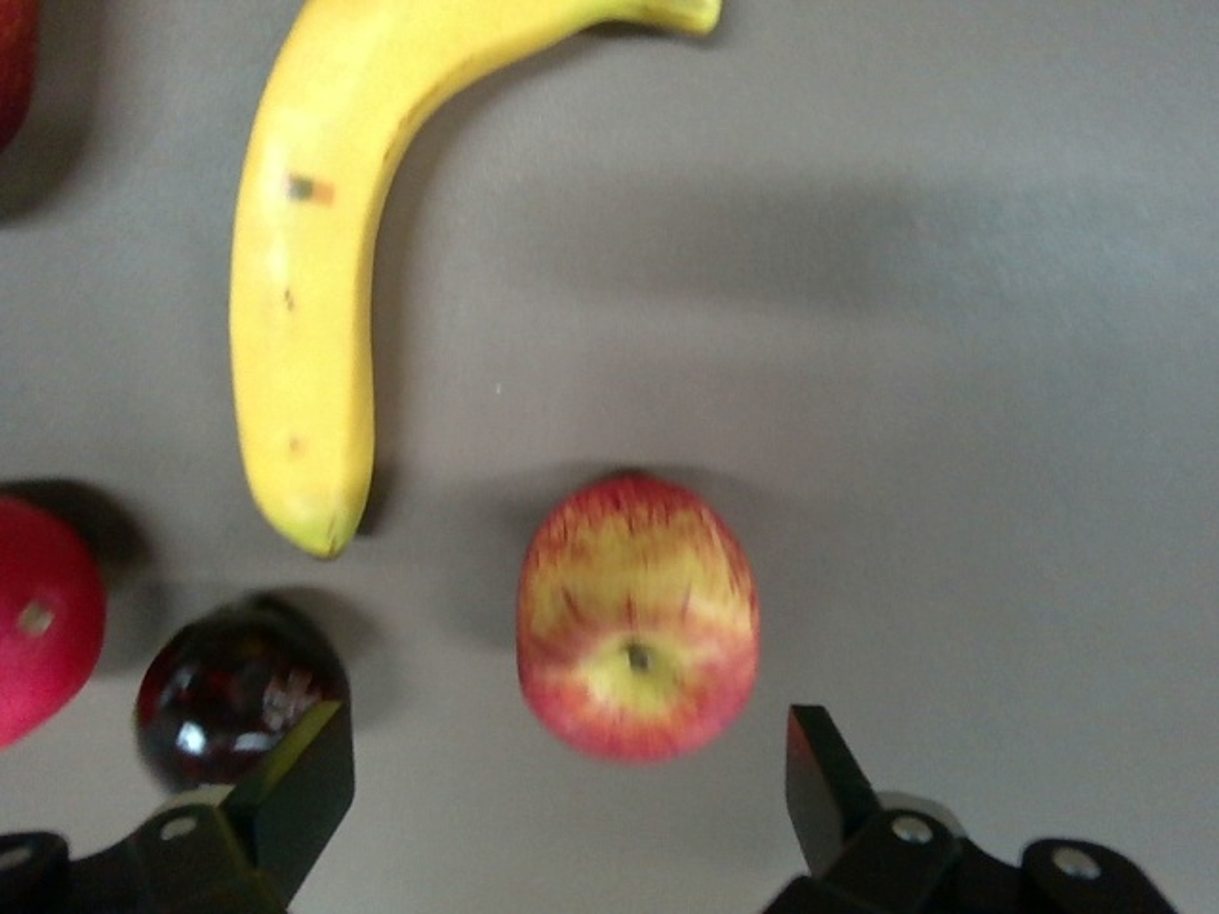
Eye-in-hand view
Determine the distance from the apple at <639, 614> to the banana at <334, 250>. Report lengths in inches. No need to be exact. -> Estimated: 5 inches.
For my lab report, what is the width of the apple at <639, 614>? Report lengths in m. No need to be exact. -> The apple at <639, 614>: about 0.06 metres.
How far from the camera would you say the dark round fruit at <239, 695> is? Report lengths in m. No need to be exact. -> Roughly 0.21 metres from the viewpoint.
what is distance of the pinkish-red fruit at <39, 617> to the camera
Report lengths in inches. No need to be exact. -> Estimated at 8 inches.
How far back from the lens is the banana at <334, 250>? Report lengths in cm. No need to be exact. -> 18 centimetres, roughly.
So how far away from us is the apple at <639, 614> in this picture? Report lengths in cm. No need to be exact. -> It's roughly 18 centimetres from the lens.
